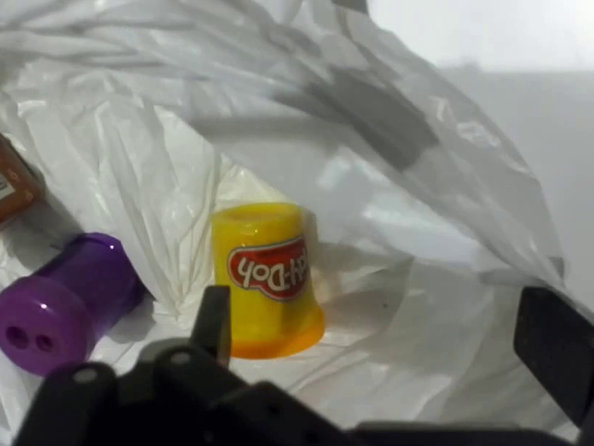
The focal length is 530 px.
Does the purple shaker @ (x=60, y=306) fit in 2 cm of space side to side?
No.
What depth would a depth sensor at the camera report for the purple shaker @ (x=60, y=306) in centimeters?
21.2
